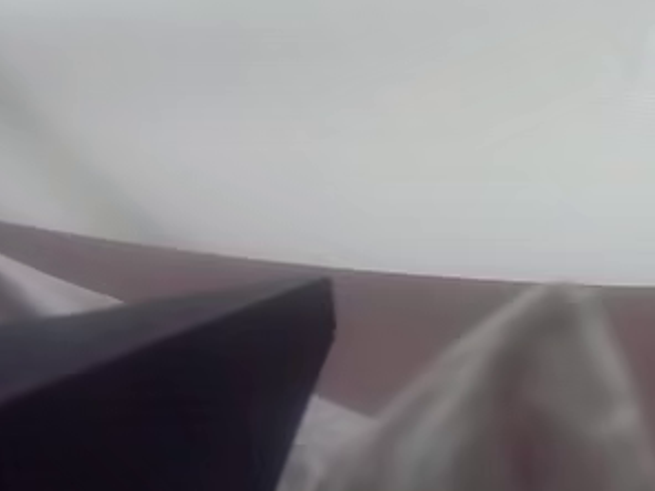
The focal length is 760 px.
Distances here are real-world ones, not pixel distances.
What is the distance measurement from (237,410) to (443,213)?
49.8 cm

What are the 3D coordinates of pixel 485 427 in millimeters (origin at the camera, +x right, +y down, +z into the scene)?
(63, 78, 311)

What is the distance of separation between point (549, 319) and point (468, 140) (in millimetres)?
185

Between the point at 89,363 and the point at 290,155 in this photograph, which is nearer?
the point at 89,363

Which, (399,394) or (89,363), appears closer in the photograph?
(89,363)

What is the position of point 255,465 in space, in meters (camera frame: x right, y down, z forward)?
(-0.011, 0.030, 0.101)

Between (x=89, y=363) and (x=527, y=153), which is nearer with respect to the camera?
(x=89, y=363)

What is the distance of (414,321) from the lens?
15.33 inches

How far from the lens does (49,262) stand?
1.958 ft

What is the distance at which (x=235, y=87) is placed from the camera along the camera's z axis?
0.546m

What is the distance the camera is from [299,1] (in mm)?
437

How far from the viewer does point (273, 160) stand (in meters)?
0.612

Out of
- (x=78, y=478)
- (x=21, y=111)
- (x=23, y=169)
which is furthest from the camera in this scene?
(x=23, y=169)

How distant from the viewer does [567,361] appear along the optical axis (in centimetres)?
32.1

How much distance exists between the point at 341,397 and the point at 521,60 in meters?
0.210

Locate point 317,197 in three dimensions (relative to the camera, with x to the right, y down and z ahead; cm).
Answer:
(-0.8, -3.9, 63.7)

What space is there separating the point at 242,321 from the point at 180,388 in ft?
0.048

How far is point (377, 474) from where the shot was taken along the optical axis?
1.069ft

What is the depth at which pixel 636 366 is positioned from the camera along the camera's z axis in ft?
1.025

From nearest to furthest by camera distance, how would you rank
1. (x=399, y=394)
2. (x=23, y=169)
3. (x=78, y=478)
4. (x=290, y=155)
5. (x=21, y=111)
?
(x=78, y=478), (x=399, y=394), (x=290, y=155), (x=21, y=111), (x=23, y=169)

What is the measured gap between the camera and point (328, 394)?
0.397 meters

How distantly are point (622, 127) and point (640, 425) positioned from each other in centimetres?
20.1

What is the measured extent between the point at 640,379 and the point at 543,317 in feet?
0.177
